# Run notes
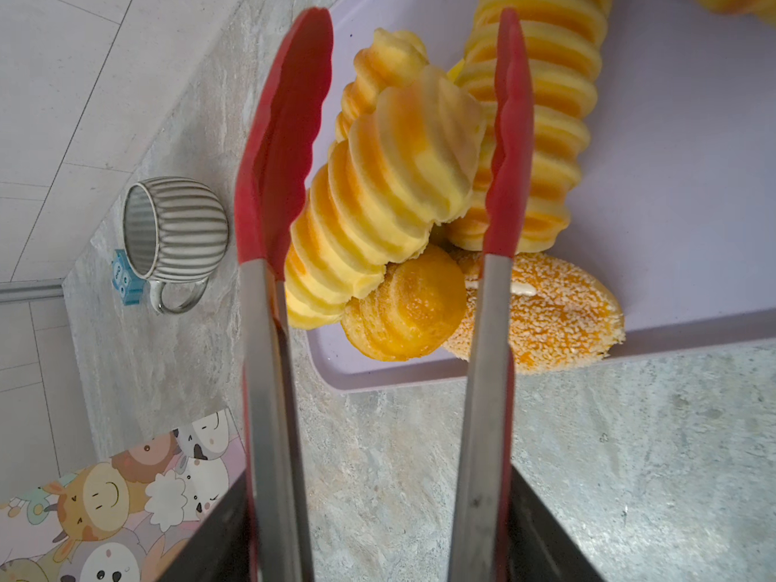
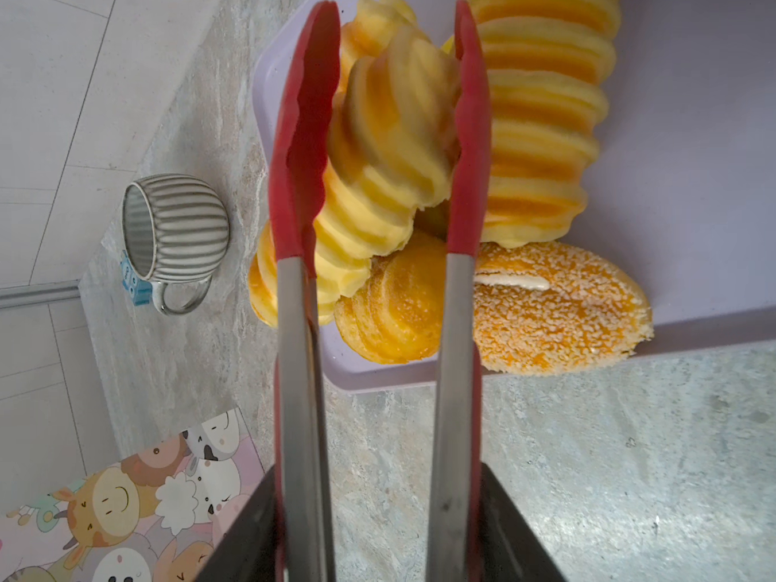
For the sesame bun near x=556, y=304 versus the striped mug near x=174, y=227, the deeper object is the striped mug.
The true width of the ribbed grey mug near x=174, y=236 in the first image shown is 10.9 centimetres.
